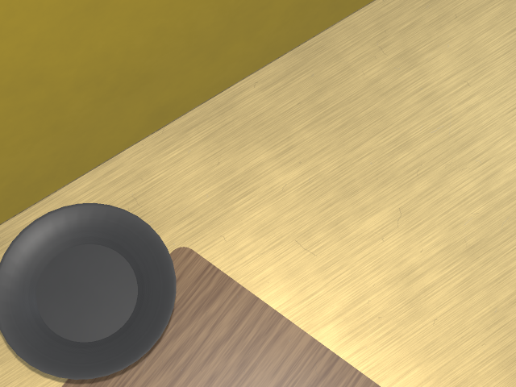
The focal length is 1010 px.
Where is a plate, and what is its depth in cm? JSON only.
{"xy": [85, 291], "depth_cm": 89.5}
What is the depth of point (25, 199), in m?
1.397
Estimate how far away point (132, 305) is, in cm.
89.0
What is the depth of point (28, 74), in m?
1.139
